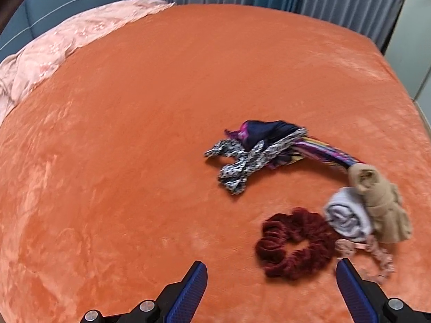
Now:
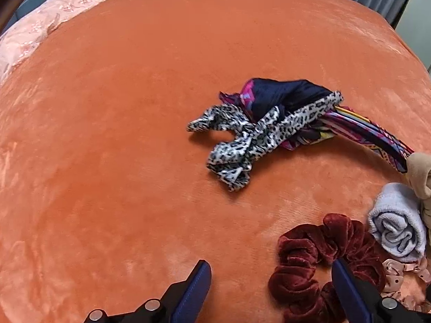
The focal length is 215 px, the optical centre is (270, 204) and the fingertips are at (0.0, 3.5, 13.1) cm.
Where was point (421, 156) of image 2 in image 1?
[356, 166]
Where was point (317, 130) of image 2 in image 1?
[290, 155]
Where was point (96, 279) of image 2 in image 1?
[139, 249]
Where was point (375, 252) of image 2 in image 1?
[327, 232]
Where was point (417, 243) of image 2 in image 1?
[361, 226]
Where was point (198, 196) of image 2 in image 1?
[211, 198]
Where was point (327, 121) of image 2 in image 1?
[296, 148]
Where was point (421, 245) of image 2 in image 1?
[365, 228]
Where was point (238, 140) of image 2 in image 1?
[237, 163]
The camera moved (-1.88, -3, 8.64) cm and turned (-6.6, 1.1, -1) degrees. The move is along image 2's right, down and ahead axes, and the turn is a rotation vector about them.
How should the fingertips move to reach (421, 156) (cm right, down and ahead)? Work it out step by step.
Same point in image 1: (356, 166)
Lens distortion: too large to triangulate
Depth by eye ≈ 12.2 cm
Right of the camera ≈ 10.8 cm
Down from the camera ≈ -3.4 cm
Offset = (right, down, depth) − fingertips = (10.8, -3.4, 12.2) − (0.0, 3.5, 13.1) = (10.8, -6.9, -0.9) cm
Between the fingers? no
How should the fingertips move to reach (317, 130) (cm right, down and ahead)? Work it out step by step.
Same point in image 1: (290, 155)
Lens distortion: too large to triangulate
Depth by eye ≈ 17.5 cm
Right of the camera ≈ 4.1 cm
Down from the camera ≈ -6.3 cm
Offset = (right, down, depth) − fingertips = (4.1, -6.3, 17.5) − (0.0, 3.5, 13.1) = (4.1, -9.8, 4.4) cm
Between the fingers? no
